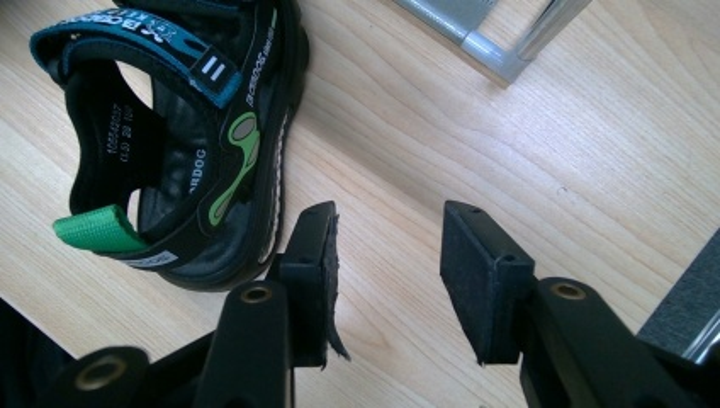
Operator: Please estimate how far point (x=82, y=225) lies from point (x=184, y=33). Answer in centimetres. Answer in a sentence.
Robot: In the real scene, point (x=82, y=225) and point (x=184, y=33) are separated by 7.6 centimetres, point to point.
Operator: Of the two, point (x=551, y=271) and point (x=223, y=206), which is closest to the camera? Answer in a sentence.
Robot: Of point (x=551, y=271) and point (x=223, y=206), the shallower in depth is point (x=223, y=206).
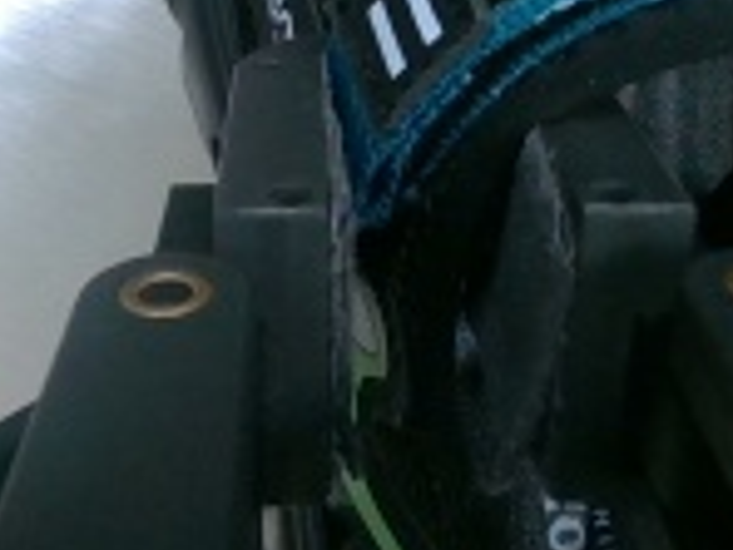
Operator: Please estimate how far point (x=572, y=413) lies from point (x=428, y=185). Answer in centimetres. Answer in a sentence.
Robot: In the real scene, point (x=572, y=413) and point (x=428, y=185) are separated by 2.3 centimetres, point to point.
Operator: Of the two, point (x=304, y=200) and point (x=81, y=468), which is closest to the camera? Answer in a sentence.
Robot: Of point (x=304, y=200) and point (x=81, y=468), the shallower in depth is point (x=81, y=468).
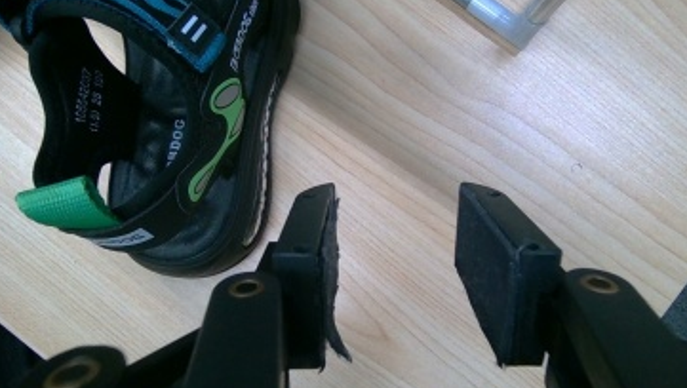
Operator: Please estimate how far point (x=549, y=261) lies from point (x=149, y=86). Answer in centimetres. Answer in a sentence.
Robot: In the real scene, point (x=549, y=261) and point (x=149, y=86) are separated by 18.6 centimetres, point to point.
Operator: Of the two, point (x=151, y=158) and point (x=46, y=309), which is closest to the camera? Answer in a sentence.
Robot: Of point (x=151, y=158) and point (x=46, y=309), the shallower in depth is point (x=151, y=158).
